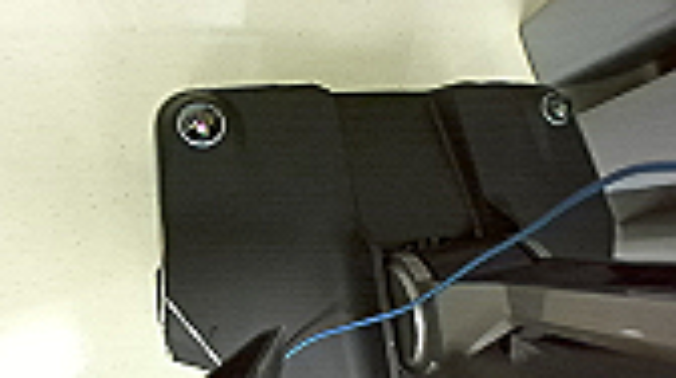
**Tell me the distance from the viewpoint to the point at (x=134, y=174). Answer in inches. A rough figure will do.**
Roughly 26 inches.

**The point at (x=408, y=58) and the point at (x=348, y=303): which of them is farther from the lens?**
The point at (x=408, y=58).

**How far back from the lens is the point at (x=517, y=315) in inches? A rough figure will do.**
Roughly 10 inches.

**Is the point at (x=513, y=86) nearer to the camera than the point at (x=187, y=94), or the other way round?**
The point at (x=187, y=94).

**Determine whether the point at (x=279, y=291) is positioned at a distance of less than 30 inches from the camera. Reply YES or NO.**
YES.

